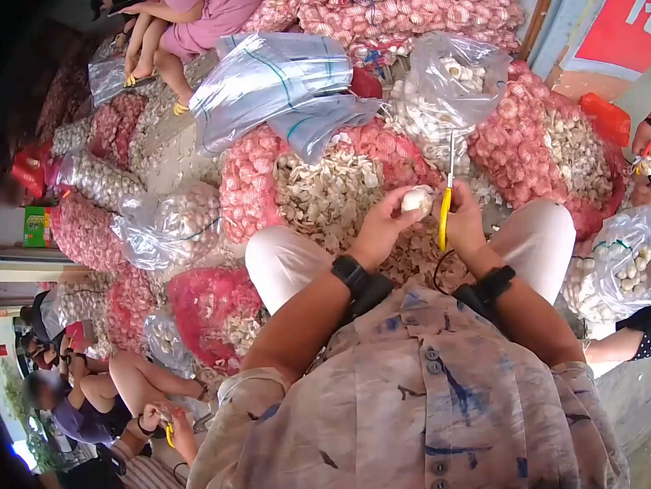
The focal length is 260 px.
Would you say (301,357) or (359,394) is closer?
(359,394)

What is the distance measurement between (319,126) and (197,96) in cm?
68.6

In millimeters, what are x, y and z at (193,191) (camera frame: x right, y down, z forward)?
(-504, -201, 882)

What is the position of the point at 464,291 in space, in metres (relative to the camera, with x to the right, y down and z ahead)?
(0.207, 0.070, 0.347)

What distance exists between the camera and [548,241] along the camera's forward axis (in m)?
0.308

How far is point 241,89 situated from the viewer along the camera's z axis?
849 millimetres

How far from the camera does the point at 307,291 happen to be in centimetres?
36.1

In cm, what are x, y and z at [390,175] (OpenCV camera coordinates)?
(18.9, -21.0, 74.6)

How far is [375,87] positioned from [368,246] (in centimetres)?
77.8

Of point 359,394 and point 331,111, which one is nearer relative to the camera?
point 359,394

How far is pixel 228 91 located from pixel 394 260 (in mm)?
892

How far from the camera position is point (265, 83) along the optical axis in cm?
82.0

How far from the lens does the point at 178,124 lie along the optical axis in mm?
1261

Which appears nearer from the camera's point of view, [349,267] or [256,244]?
[349,267]

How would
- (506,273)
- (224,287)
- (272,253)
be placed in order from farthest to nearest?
1. (224,287)
2. (272,253)
3. (506,273)

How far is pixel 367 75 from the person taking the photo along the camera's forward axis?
0.839m

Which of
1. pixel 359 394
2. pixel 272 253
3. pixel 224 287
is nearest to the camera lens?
pixel 359 394

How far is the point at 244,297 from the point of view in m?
0.924

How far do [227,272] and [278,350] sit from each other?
0.802 meters

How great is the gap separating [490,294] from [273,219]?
614 mm

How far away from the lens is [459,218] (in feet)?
1.208

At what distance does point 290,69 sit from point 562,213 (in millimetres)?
917

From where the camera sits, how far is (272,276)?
1.580 ft
